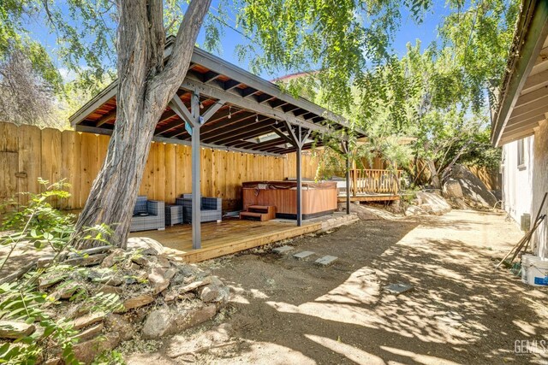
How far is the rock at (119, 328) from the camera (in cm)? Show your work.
Edges: (107, 316), (132, 337)
Actual size: about 28.0 cm
Size in the image = sqrt((132 - 107)^2 + (337 - 316)^2) = 33 px
Focal length: about 260 px
Depth = focal length * actual size / size in the image = 260 * 28.0 / 33 = 220.6 cm
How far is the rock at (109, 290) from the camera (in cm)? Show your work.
Edges: (97, 288), (122, 291)
Actual size: about 23.0 cm
Size in the image = sqrt((122 - 97)^2 + (291 - 288)^2) = 25 px
Depth = focal length * actual size / size in the image = 260 * 23.0 / 25 = 239.2 cm
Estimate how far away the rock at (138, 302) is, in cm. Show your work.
Edges: (123, 305), (154, 297)
Actual size: about 29.7 cm
Size in the image = sqrt((154 - 123)^2 + (305 - 297)^2) = 32 px
Depth = focal length * actual size / size in the image = 260 * 29.7 / 32 = 241.3 cm
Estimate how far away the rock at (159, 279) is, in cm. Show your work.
Edges: (148, 274), (174, 274)
Actual size: about 27.9 cm
Size in the image = 174 - 148 = 26 px
Depth = focal length * actual size / size in the image = 260 * 27.9 / 26 = 279.0 cm
